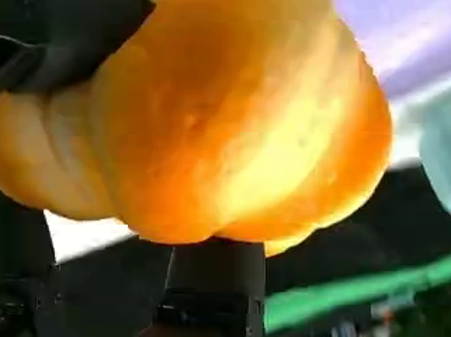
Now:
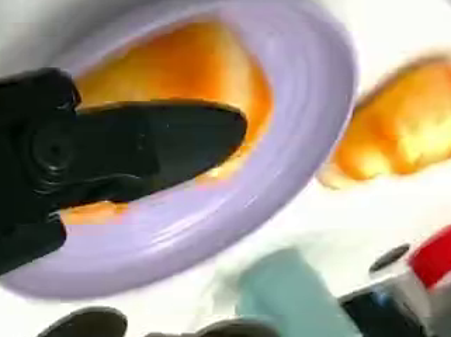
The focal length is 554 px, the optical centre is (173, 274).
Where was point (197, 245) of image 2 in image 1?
[399, 76]
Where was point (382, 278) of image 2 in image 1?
out of view
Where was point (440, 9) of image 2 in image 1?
out of view
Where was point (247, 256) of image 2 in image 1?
[441, 84]
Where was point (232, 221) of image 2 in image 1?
[446, 51]
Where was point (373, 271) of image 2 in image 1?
out of view
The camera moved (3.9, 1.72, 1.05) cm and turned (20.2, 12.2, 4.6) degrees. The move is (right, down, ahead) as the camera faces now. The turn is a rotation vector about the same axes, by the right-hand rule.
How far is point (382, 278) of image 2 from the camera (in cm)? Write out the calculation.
Same point in image 1: out of view, so can't triangulate
Depth ≈ 73.2 cm
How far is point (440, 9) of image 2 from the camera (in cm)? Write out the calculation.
Same point in image 1: out of view, so can't triangulate
Depth ≈ 28.4 cm
